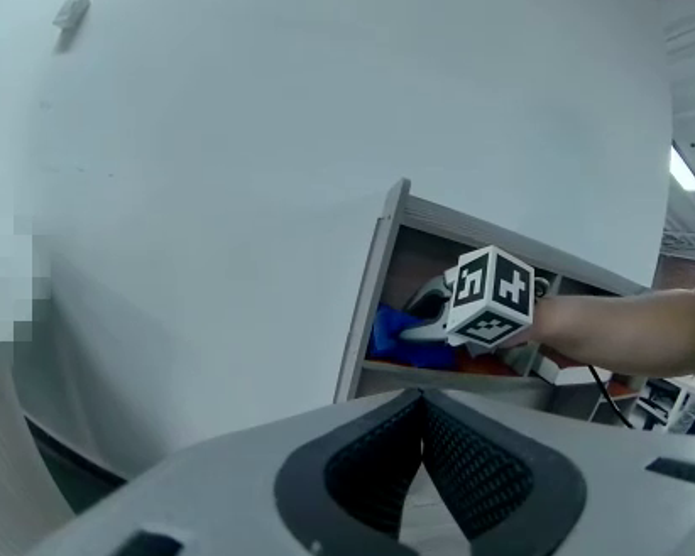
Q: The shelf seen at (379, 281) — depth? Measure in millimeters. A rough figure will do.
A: 349
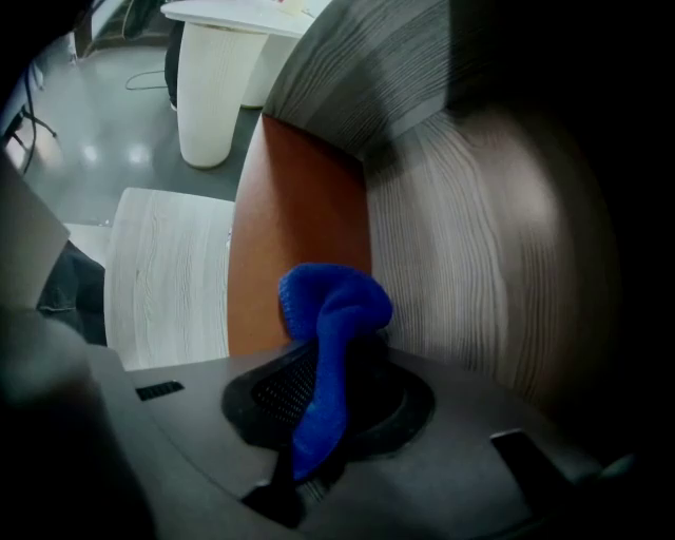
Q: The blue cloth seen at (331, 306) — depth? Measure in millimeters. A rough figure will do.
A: 106
